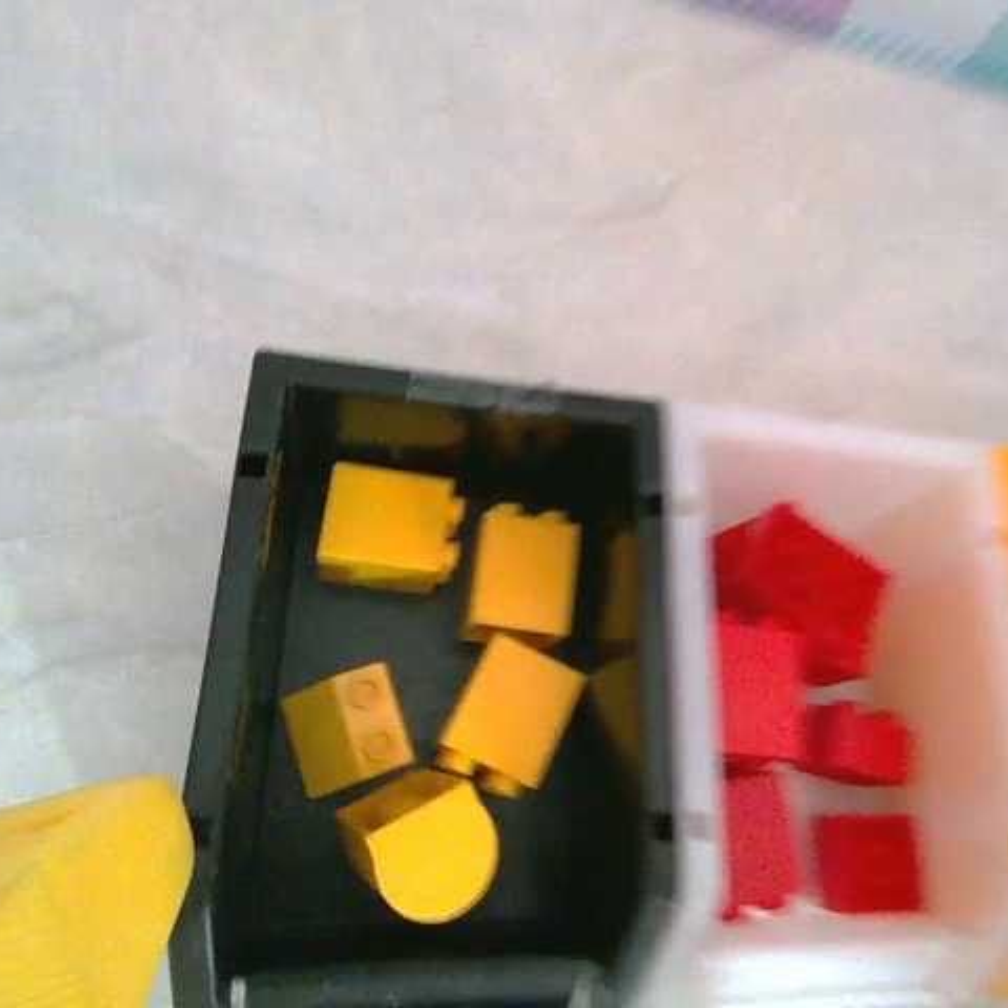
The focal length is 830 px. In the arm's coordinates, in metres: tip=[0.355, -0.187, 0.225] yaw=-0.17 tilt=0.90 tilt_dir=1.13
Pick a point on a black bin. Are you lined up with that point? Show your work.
Black bin: pixel (280, 929)
Where the gripper would land if it went straight down: (423, 838)
Error right in the picture ≈ -0.034 m
Error up in the picture ≈ -0.025 m
Picture right, in the arm's axes = (cos(yaw), sin(yaw)) = (cos(-0.17), sin(-0.17)) = (0.986, -0.169)
Picture up, in the arm's axes = (-sin(yaw), cos(yaw)) = (0.169, 0.986)
Move = error right * picture right + error up * picture up = -0.034 * (0.986, -0.169) + (-0.025) * (0.169, 0.986) = (-0.038, -0.019) m
Target = tip + move = (0.355, -0.187) + (-0.038, -0.019) = (0.317, -0.206) m
Length of the move = sqrt((-0.038)^2 + (-0.019)^2) = 0.042 m
Lined up (within 0.02 m)? 0.042 >= 0.02, so no
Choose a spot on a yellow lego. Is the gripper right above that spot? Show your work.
Yellow lego: pixel (345, 723)
Where the gripper would land if it went straight down: (423, 838)
Error right in the picture ≈ -0.023 m
Error up in the picture ≈ 0.033 m
Picture right, in the arm's axes = (cos(yaw), sin(yaw)) = (cos(-0.17), sin(-0.17)) = (0.986, -0.169)
Picture up, in the arm's axes = (-sin(yaw), cos(yaw)) = (0.169, 0.986)
Move = error right * picture right + error up * picture up = -0.023 * (0.986, -0.169) + 0.033 * (0.169, 0.986) = (-0.017, 0.036) m
Target = tip + move = (0.355, -0.187) + (-0.017, 0.036) = (0.338, -0.151) m
Length of the move = sqrt((-0.017)^2 + 0.036^2) = 0.040 m
Lined up (within 0.02 m)? 0.040 >= 0.02, so no
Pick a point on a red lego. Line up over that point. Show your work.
Red lego: pixel (864, 851)
Where the gripper would land if it went straight down: (423, 838)
Error right in the picture ≈ 0.153 m
Error up in the picture ≈ -0.004 m
Picture right, in the arm's axes = (cos(yaw), sin(yaw)) = (cos(-0.17), sin(-0.17)) = (0.986, -0.169)
Picture up, in the arm's axes = (-sin(yaw), cos(yaw)) = (0.169, 0.986)
Move = error right * picture right + error up * picture up = 0.153 * (0.986, -0.169) + (-0.004) * (0.169, 0.986) = (0.150, -0.030) m
Target = tip + move = (0.355, -0.187) + (0.150, -0.030) = (0.505, -0.217) m
Length of the move = sqrt(0.150^2 + (-0.030)^2) = 0.153 m
Lined up before moving (within 0.02 m)? 0.153 >= 0.02, so no
